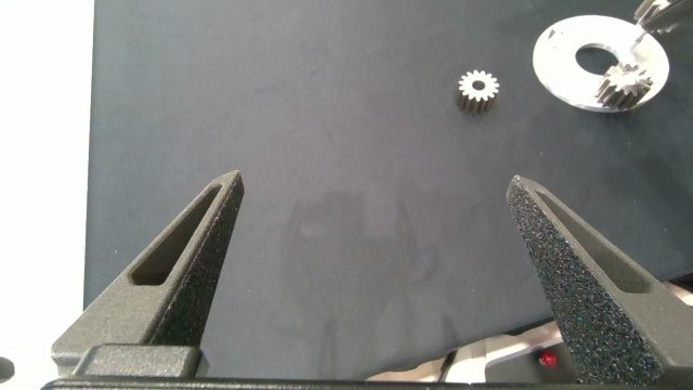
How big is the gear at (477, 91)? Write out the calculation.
Physical size ≈ 4.7 cm
Endpoints: (474, 112), (482, 70)
Apparent size = sqrt((482 - 474)^2 + (112 - 70)^2) = 43 px
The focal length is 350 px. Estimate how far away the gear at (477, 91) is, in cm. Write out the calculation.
Distance = focal length * physical size / apparent size = 350 * 4.7 / 43 = 38.3 cm
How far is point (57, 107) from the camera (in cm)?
46.5
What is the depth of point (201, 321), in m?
0.087
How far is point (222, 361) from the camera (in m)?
0.318
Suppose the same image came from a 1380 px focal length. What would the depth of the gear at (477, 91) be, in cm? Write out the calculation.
Distance = focal length * physical size / apparent size = 1380 * 4.7 / 43 = 150.8 cm
